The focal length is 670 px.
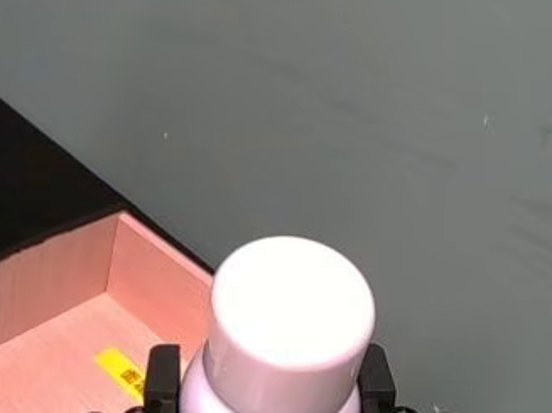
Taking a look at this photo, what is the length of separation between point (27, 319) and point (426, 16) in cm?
27.6

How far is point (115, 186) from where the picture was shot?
2.021 feet

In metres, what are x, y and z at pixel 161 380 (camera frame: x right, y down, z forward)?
(-0.026, 0.039, 0.150)

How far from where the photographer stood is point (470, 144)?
39.5cm

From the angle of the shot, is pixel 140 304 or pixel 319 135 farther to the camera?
pixel 319 135

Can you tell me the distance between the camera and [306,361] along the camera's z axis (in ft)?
0.412

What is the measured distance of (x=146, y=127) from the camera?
567 mm

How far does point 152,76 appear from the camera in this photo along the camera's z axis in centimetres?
54.4

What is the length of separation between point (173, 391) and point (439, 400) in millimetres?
352

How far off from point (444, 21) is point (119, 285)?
237 millimetres

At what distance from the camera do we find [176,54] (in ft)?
1.704

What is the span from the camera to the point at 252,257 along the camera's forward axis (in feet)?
0.466

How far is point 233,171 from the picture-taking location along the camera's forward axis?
51.8 cm

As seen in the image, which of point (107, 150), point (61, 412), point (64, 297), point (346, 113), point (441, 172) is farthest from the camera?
point (107, 150)

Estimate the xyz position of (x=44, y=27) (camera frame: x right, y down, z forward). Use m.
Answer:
(-0.222, -0.172, 0.616)

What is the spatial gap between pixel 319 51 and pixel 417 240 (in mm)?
139

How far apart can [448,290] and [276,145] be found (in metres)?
0.155

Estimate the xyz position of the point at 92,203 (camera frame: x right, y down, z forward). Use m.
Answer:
(-0.164, -0.003, 0.585)

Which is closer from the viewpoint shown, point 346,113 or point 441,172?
point 441,172

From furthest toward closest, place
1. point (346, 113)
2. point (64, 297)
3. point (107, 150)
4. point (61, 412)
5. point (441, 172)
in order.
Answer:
point (107, 150), point (346, 113), point (441, 172), point (64, 297), point (61, 412)

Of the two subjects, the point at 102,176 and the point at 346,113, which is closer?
the point at 346,113

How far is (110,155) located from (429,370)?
1.098 feet

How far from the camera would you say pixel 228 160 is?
1.699 feet
